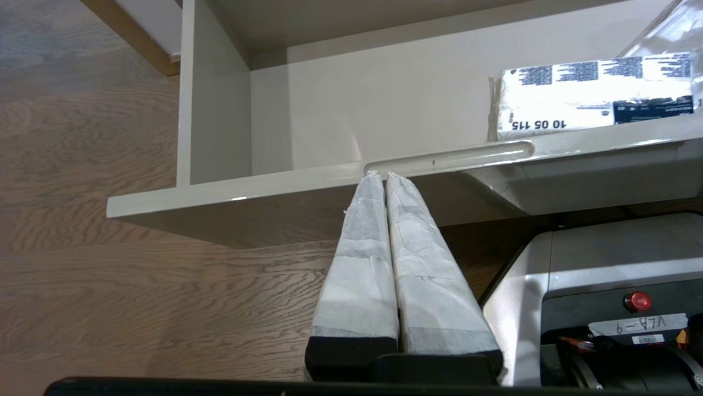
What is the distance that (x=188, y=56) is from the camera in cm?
42.2

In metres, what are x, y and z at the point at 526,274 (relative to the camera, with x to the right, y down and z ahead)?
(0.279, 0.112, 0.572)

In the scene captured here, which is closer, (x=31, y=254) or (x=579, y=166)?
(x=579, y=166)

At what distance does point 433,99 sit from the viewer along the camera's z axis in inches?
20.18

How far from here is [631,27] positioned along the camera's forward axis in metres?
0.489

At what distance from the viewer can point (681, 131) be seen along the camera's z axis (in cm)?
25.3

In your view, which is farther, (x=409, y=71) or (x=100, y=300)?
(x=100, y=300)

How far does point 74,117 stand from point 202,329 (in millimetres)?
828

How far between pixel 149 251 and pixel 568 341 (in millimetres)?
995

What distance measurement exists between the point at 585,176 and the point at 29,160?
150.1 centimetres

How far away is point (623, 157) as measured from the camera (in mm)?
274

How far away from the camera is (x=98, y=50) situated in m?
1.206

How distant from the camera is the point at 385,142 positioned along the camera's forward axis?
51.0 centimetres

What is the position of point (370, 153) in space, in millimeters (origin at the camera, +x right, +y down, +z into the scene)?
(26, -72, 509)

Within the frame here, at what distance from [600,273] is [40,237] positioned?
1.424 metres

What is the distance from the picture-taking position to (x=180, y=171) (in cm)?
39.6

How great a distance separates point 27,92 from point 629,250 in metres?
1.742

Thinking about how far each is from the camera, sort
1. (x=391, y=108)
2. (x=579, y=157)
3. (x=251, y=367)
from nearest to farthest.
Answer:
(x=579, y=157) < (x=391, y=108) < (x=251, y=367)

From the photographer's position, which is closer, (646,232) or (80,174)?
(646,232)

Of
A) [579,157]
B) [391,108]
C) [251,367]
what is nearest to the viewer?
[579,157]

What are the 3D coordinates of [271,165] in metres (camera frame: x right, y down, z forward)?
(-0.120, -0.056, 0.533)

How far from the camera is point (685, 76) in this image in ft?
1.287

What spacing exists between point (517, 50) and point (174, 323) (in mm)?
967
